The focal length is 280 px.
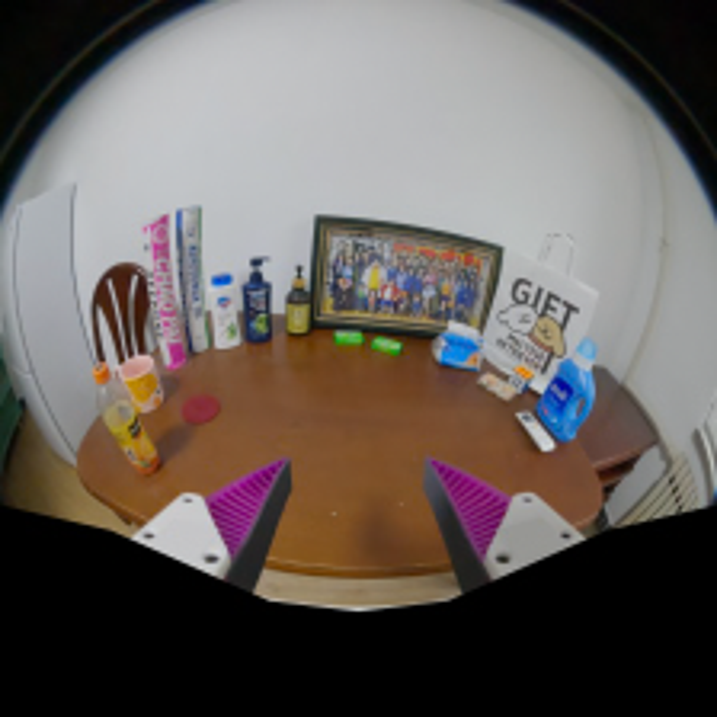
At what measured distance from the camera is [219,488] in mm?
379

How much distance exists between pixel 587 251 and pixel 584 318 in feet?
1.978

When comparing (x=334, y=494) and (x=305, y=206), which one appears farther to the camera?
(x=305, y=206)

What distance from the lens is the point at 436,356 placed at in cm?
79.5

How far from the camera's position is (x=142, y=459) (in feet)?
1.107

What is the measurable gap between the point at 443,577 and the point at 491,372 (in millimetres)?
1118

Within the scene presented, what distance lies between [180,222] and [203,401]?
16.95 inches

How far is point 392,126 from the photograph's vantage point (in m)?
0.639

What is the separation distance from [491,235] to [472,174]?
8.92 inches

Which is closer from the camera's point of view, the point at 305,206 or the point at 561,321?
the point at 561,321

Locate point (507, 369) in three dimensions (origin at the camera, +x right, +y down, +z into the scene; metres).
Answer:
(0.451, 0.039, 0.775)

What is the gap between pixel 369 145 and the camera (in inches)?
26.57

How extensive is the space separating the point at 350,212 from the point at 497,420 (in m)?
0.723

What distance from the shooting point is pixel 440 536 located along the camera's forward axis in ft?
1.137

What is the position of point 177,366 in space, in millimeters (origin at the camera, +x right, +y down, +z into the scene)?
(-482, 25, 624)

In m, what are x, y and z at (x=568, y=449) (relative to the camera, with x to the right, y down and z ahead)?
(0.505, 0.225, 0.506)

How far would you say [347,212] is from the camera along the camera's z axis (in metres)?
0.789

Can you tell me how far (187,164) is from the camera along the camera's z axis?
63.5cm

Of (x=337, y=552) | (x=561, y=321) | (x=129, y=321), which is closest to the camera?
(x=337, y=552)

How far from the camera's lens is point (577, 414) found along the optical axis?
0.512 meters

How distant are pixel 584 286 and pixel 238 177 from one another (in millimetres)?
1064

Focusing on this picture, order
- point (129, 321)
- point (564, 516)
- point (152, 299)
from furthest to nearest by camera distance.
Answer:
point (129, 321)
point (152, 299)
point (564, 516)

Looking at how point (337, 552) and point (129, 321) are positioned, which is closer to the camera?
point (337, 552)
